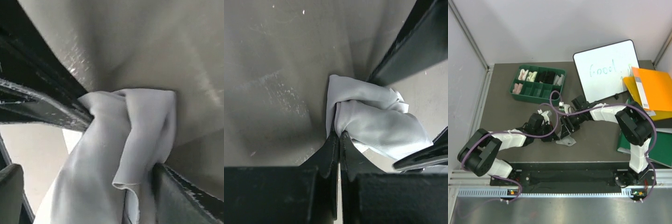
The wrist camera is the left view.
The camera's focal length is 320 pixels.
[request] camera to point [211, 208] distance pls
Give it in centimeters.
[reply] 9.3
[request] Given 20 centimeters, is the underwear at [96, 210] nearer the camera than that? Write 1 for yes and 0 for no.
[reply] 1
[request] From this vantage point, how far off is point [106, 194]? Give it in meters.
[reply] 0.141
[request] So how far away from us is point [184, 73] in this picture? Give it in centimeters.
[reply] 13.3
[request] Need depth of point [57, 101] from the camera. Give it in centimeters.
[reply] 13.9
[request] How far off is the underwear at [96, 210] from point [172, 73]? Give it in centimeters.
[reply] 7.0
